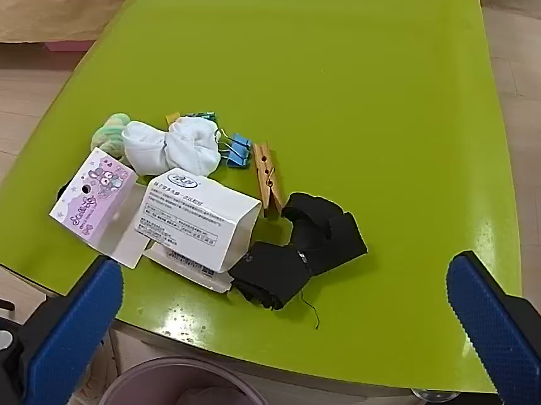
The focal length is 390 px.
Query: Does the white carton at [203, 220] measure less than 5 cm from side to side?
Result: No
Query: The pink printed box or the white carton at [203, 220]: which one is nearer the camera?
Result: It looks like the white carton is nearer.
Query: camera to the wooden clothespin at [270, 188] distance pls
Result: I'd estimate 26.9 cm.
